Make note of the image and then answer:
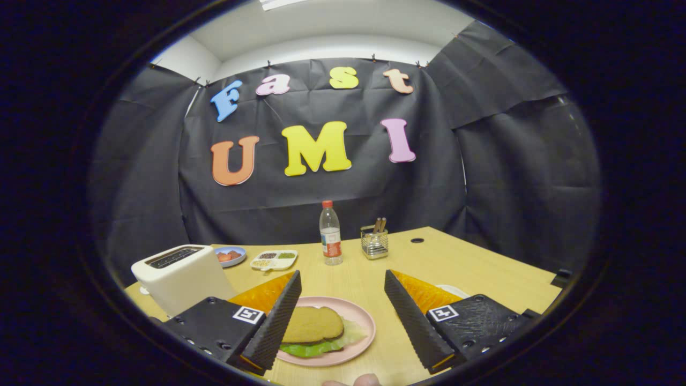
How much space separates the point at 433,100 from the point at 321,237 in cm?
119.6

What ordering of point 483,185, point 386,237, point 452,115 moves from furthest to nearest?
point 452,115 → point 483,185 → point 386,237

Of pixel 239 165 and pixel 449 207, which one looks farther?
pixel 449 207

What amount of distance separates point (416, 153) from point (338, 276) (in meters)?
0.866

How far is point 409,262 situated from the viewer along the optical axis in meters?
0.463

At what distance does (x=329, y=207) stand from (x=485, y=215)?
0.923 m

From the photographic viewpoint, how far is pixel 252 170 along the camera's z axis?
0.834 m

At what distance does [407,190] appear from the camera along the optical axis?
950 mm

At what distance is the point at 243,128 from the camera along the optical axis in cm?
81.6

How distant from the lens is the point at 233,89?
753 mm

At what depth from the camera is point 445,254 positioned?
467mm

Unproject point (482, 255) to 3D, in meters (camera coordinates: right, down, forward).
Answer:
(0.413, 0.212, 0.373)

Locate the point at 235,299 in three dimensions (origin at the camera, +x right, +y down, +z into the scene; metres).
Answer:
(-0.075, 0.079, 0.074)

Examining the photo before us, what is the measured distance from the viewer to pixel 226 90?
74.1 cm

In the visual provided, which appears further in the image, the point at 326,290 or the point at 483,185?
the point at 483,185

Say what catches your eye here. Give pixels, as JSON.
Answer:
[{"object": "leafy greens", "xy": [321, 345]}, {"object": "toaster", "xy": [179, 276]}, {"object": "pink plate", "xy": [360, 343]}]

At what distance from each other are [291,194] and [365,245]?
51.4 centimetres

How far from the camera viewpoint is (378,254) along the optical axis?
528 mm
